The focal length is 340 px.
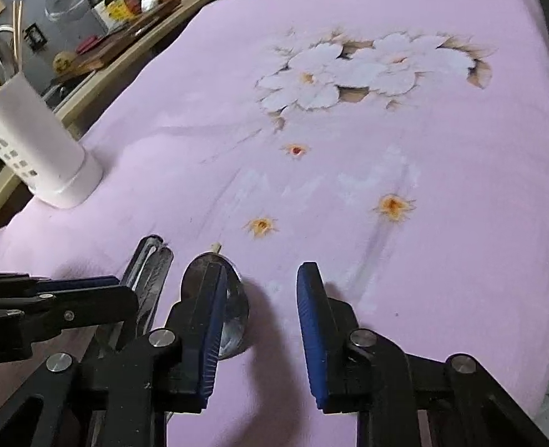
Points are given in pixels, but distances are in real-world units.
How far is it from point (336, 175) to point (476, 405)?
0.427ft

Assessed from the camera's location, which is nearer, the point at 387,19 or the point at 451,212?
the point at 451,212

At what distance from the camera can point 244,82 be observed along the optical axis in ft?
0.94

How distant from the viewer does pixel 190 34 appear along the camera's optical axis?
1.452 feet

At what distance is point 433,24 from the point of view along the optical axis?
0.23 m

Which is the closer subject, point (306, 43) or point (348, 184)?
point (348, 184)

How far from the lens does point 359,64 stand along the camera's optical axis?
232 mm

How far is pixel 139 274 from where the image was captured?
0.603 ft

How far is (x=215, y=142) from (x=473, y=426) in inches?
8.86

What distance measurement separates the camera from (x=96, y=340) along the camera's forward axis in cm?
16.3

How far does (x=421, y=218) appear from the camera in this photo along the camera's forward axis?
0.14 metres

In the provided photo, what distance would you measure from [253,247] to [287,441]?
9.2 cm

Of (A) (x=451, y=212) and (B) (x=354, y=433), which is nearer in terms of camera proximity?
(B) (x=354, y=433)

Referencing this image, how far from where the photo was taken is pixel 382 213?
14.6cm

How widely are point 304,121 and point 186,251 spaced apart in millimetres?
110

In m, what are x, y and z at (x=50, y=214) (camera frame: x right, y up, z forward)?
(-0.227, 0.004, 0.294)

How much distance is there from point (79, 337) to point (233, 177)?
0.14 metres

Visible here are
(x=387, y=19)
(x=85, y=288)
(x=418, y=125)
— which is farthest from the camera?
(x=387, y=19)

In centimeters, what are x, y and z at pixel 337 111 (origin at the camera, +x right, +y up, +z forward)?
(4.0, 7.0, 20.6)

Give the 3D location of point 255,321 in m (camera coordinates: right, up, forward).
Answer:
(-0.008, -0.042, 0.141)

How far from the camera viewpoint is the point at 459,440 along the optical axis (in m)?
0.05

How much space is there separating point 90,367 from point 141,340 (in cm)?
1.6

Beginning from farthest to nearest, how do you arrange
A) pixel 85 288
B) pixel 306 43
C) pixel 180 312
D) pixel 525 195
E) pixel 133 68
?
1. pixel 133 68
2. pixel 306 43
3. pixel 85 288
4. pixel 525 195
5. pixel 180 312
